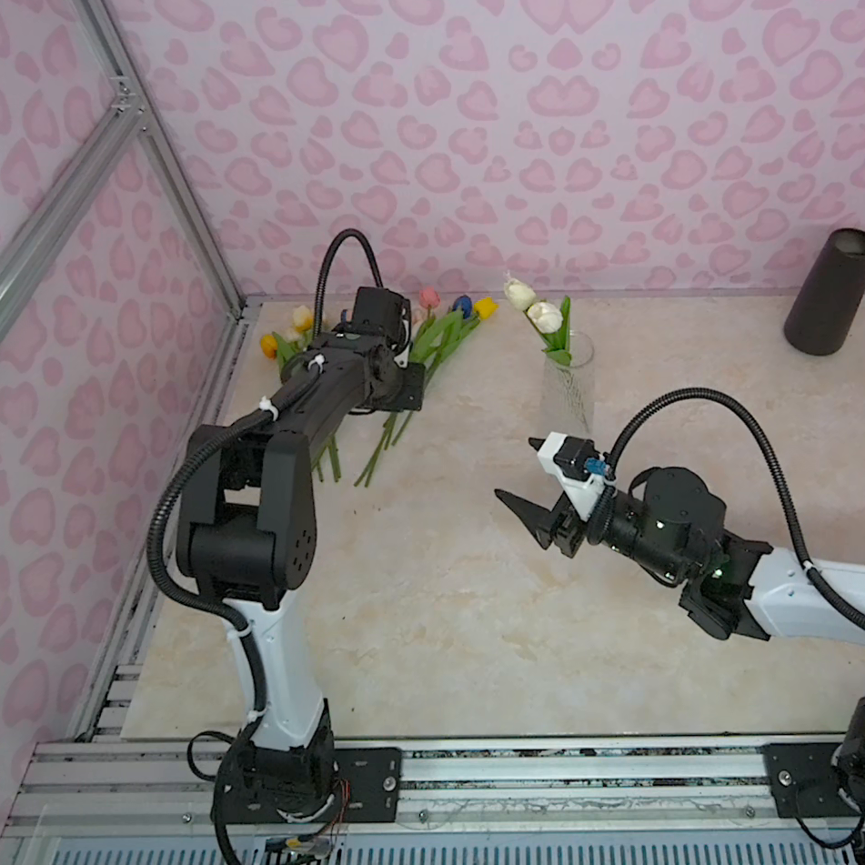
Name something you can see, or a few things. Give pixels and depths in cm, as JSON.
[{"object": "yellow tulip", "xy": [481, 311], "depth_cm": 117.7}, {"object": "diagonal aluminium frame bar", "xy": [33, 233], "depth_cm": 74.6}, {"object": "black tapered vase", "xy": [827, 303], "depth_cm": 107.9}]
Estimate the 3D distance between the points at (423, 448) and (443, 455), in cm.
3.2
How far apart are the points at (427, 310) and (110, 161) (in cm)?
48.2
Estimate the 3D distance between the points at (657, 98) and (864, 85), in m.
0.293
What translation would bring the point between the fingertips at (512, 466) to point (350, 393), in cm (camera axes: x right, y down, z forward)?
-16.2, -8.3, -5.9
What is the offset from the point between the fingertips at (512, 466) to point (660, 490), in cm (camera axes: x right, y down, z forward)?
13.4, -0.1, -14.2
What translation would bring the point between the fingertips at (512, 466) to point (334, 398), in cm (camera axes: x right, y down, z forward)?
-16.8, -8.0, -9.7
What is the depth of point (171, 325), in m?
1.077
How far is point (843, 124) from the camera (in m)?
1.016
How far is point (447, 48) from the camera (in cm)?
92.5
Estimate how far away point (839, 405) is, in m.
1.086
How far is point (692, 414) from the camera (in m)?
1.072
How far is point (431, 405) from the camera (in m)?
1.085
